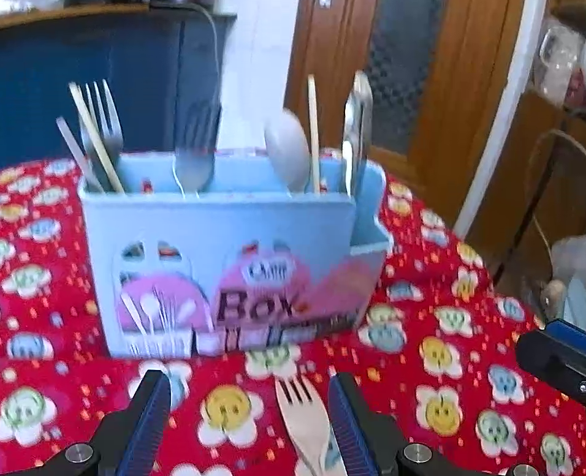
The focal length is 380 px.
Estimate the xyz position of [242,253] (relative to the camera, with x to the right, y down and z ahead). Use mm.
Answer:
(-27, 8, 200)

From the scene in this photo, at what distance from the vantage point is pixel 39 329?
8.91 inches

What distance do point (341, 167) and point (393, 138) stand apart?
136.8 cm

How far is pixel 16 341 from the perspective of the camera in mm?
208

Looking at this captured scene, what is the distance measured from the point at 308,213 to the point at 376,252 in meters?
0.065

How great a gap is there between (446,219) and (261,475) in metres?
1.648

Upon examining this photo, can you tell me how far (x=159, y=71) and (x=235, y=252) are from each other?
109.0 cm

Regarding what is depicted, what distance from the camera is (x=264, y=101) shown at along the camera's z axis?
1578 mm

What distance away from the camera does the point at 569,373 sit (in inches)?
4.65

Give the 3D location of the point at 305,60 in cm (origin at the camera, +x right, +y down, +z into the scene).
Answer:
(6.5, -72.2, 142.5)

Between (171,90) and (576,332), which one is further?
(171,90)

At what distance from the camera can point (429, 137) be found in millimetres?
1481

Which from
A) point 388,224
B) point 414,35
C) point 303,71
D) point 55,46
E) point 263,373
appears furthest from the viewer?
point 303,71

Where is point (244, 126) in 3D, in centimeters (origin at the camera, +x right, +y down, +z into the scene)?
(-21.0, -50.7, 165.3)

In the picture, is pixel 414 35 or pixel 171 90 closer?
pixel 171 90

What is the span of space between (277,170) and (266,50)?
4.677 ft

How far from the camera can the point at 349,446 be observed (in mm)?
88

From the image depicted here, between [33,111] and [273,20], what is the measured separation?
108.7cm

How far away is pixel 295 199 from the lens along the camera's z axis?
19.2 cm

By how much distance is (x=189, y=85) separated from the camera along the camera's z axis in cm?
128.7

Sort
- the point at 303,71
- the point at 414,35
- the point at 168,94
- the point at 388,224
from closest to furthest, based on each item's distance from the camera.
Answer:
1. the point at 388,224
2. the point at 168,94
3. the point at 414,35
4. the point at 303,71

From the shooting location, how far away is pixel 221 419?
0.188 m
